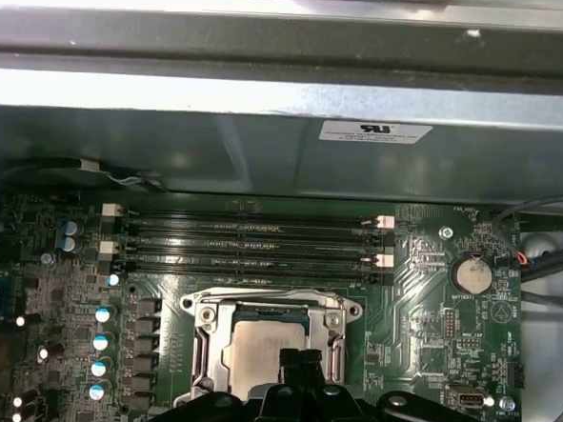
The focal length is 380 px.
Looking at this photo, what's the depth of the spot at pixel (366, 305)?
Approximately 0.213 meters.
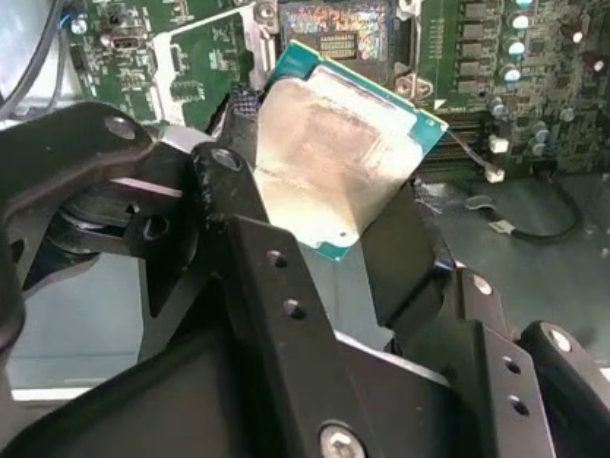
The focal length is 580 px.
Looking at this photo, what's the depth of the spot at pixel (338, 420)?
Approximately 0.066 meters.
